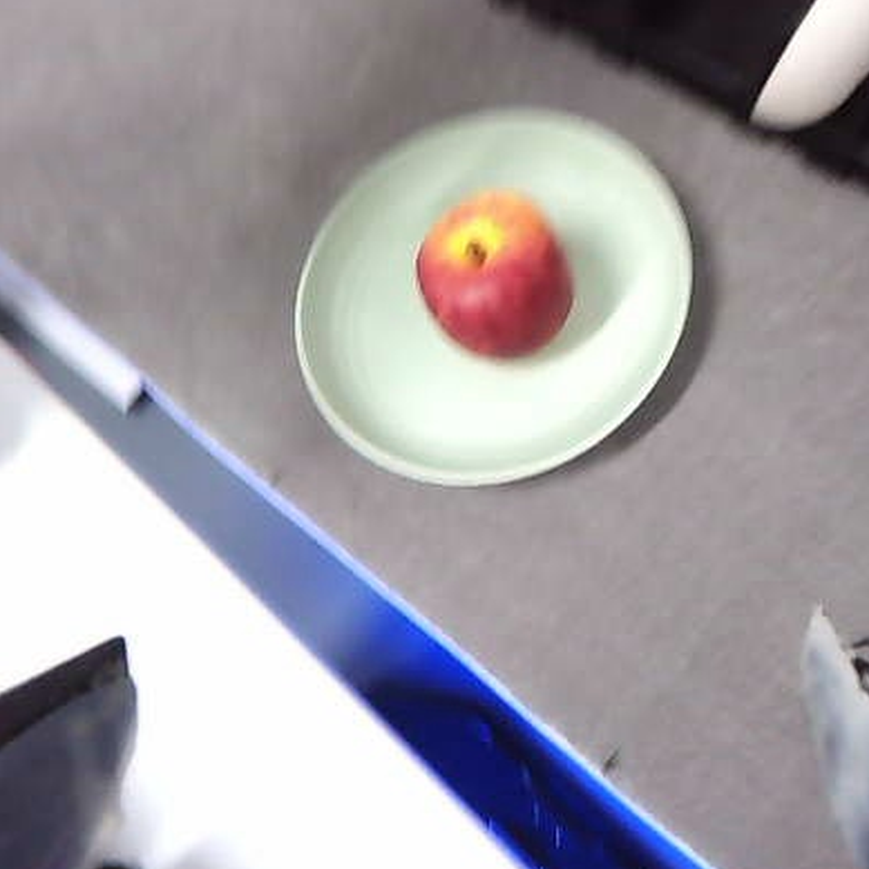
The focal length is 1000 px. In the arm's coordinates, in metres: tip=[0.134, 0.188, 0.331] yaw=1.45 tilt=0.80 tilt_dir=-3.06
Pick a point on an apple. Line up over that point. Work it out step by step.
Apple: at (492, 271)
Where the gripper would land: (622, 831)
Error right in the image ≈ -0.041 m
Error up in the image ≈ 0.231 m
Image right, in the arm's axes = (cos(yaw), sin(yaw)) = (cos(1.45), sin(1.45)) = (0.121, 0.993)
Image up, in the arm's axes = (-sin(yaw), cos(yaw)) = (-0.993, 0.121)
Move = error right × image right + error up × image up = -0.041 × (0.121, 0.993) + 0.231 × (-0.993, 0.121) = (-0.234, -0.013) m
Target = tip + move = (0.134, 0.188) + (-0.234, -0.013) = (-0.100, 0.175) m
Length of the move = √((-0.234)² + (-0.013)²) = 0.234 m
Lined up before moving (within 0.02 m)? 0.234 ≥ 0.02, so no
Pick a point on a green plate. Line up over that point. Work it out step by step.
Green plate: at (447, 416)
Where the gripper would land: (622, 831)
Error right in the image ≈ -0.075 m
Error up in the image ≈ 0.193 m
Image right, in the arm's axes = (cos(yaw), sin(yaw)) = (cos(1.45), sin(1.45)) = (0.121, 0.993)
Image up, in the arm's axes = (-sin(yaw), cos(yaw)) = (-0.993, 0.121)
Move = error right × image right + error up × image up = -0.075 × (0.121, 0.993) + 0.193 × (-0.993, 0.121) = (-0.201, -0.051) m
Target = tip + move = (0.134, 0.188) + (-0.201, -0.051) = (-0.067, 0.137) m
Length of the move = √((-0.201)² + (-0.051)²) = 0.207 m
Lined up before moving (within 0.02 m)? 0.207 ≥ 0.02, so no
